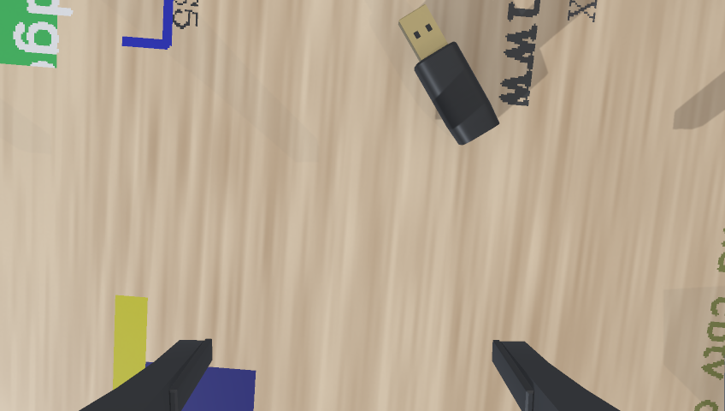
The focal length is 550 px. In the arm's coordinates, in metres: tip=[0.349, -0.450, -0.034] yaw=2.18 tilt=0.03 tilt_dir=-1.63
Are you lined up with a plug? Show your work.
Plug: at (448, 78)
Spot straight below the gripper: (356, 295)
Offset right in the picture ≈ 0.023 m
Offset up in the picture ≈ 0.061 m
Picture right, in the arm's axes = (cos(yaw), sin(yaw)) = (cos(2.18), sin(2.18)) = (-0.572, 0.820)
Picture up, in the arm's axes = (-sin(yaw), cos(yaw)) = (-0.820, -0.572)
Move = offset right · picture right + offset up · picture up = 0.023 · (-0.572, 0.820) + 0.061 · (-0.820, -0.572) = (-0.063, -0.016) m
Target = tip + move = (0.349, -0.450) + (-0.063, -0.016) = (0.286, -0.466) m
Length of the move = √((-0.063)² + (-0.016)²) = 0.065 m
Lined up (within 0.02 m)? 0.065 ≥ 0.02, so no
